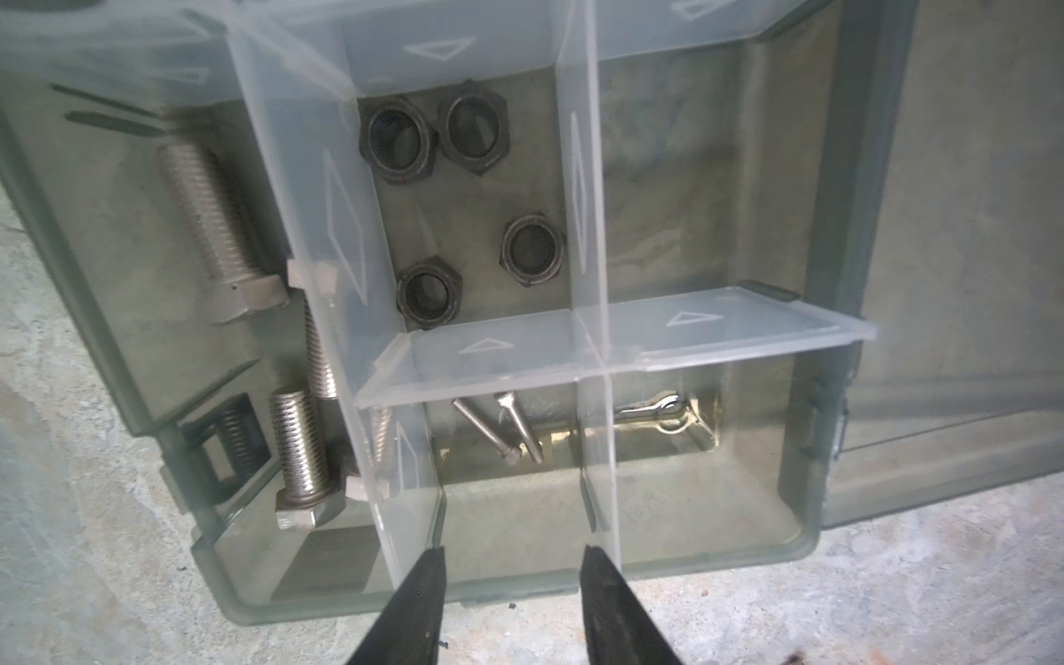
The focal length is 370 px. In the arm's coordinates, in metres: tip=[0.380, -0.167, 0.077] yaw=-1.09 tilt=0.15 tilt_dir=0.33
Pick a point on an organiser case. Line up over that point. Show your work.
Organiser case: pixel (806, 543)
Going straight down, the gripper lands at: (512, 427)
Offset right in the picture ≈ 0.095 m
Offset up in the picture ≈ -0.016 m
Picture right, in the arm's axes = (cos(yaw), sin(yaw)) = (cos(-1.09), sin(-1.09)) = (0.462, -0.887)
Picture up, in the arm's axes = (-sin(yaw), cos(yaw)) = (0.887, 0.462)
Move = offset right × picture right + offset up × picture up = 0.095 × (0.462, -0.887) + (-0.016) × (0.887, 0.462) = (0.030, -0.092) m
Target = tip + move = (0.380, -0.167) + (0.030, -0.092) = (0.410, -0.259) m
Distance to move = √(0.030² + (-0.092)²) = 0.097 m
Lined up already (within 0.02 m)? 0.097 ≥ 0.02, so no
